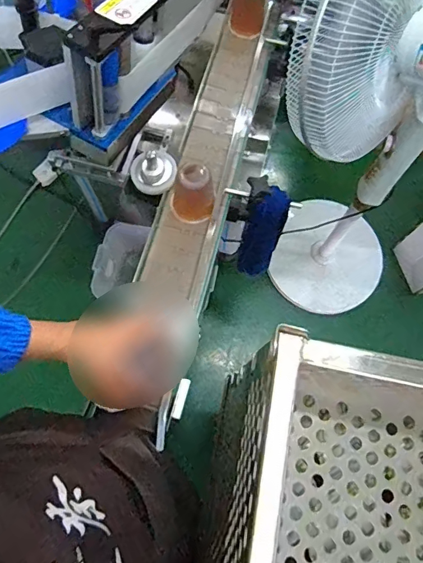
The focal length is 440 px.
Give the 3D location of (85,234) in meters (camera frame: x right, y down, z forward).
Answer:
(-0.468, -0.184, 1.649)

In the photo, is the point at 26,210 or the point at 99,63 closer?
the point at 99,63

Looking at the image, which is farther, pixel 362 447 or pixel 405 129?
pixel 405 129

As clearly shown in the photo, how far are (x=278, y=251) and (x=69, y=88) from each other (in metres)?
1.02

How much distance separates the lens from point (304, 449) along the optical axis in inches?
19.62

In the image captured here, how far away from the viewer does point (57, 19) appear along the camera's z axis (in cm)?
76.3

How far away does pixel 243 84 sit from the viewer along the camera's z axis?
926 millimetres

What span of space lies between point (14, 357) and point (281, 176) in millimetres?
1539

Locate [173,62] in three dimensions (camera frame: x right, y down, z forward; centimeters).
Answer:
(-7.8, -44.1, 83.7)

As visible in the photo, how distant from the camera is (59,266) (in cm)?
164.7

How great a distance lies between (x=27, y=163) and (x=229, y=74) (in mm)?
1291

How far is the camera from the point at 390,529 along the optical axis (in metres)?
0.49

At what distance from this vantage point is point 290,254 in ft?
5.23

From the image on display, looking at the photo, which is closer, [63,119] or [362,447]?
[362,447]

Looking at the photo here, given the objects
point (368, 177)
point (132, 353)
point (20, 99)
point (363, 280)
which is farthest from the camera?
point (363, 280)

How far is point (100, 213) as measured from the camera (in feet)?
5.37

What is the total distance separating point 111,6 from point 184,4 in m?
0.18

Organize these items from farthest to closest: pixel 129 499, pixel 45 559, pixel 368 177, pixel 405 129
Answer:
pixel 368 177, pixel 405 129, pixel 129 499, pixel 45 559

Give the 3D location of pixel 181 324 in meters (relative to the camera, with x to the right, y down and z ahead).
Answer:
(-0.053, 0.069, 0.804)

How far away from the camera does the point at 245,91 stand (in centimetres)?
92.3

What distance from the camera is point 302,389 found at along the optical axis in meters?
0.51

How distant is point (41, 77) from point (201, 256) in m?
0.41

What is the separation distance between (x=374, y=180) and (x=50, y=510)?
952 mm
